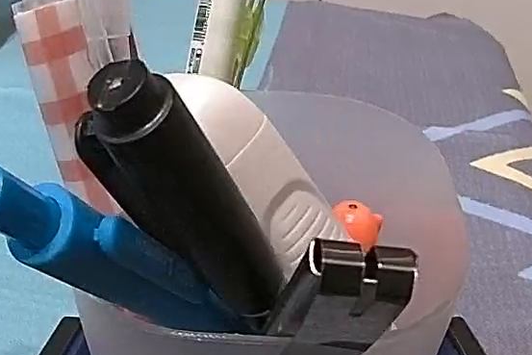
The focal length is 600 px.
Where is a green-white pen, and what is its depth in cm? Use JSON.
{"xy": [223, 23], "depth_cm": 11.8}
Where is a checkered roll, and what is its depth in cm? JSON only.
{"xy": [59, 72], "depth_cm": 8.4}
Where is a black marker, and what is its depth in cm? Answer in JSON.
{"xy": [173, 169], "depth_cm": 6.3}
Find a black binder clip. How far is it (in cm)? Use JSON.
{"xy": [338, 313], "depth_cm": 6.3}
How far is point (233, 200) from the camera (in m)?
0.07
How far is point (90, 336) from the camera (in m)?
0.09
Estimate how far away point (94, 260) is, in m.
0.06
